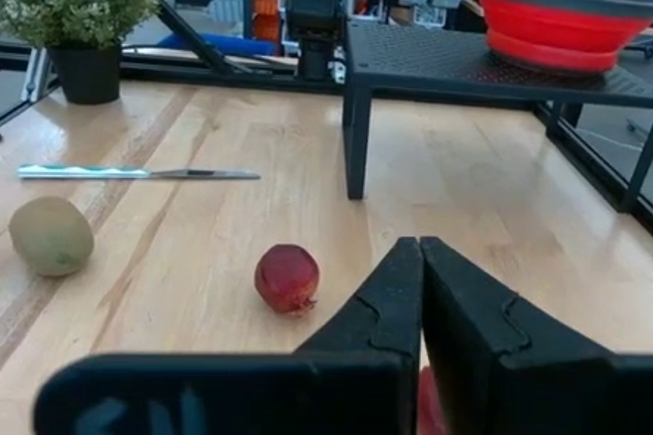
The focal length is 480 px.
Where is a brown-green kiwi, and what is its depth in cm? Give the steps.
Pixel: (49, 228)
Edge pixels: (22, 207), (83, 267)
Size in the image = √((83 - 22)² + (267 - 207)²) = 86 px
Real size ≈ 6.2 cm
Distance = focal length × real size / size in the image = 480 × 6.2 / 86 = 34.6 cm
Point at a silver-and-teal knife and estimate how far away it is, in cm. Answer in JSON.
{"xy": [33, 171], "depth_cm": 45.9}
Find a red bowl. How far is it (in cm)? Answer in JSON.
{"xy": [562, 22], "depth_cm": 43.9}
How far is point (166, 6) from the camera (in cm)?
66.6
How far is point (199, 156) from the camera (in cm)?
53.7
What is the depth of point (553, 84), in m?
0.460
